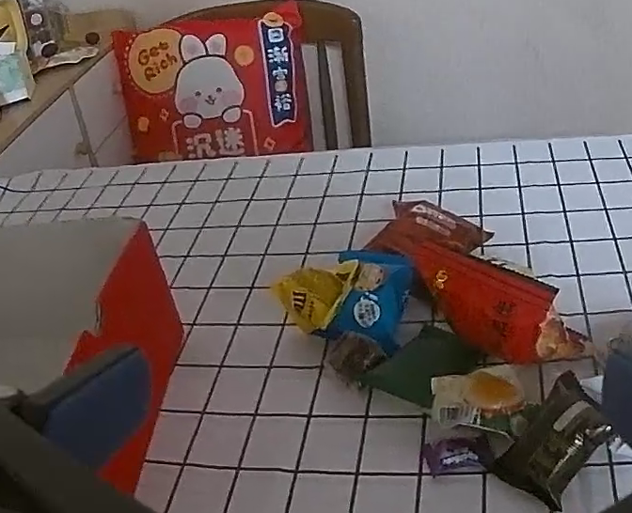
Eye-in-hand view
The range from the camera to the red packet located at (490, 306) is 17 in.
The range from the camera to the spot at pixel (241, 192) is 28 in.
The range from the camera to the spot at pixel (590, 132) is 53 in.
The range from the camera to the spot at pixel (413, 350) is 18 in.
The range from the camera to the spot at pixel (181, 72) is 48 in.
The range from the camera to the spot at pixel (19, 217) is 30 in.
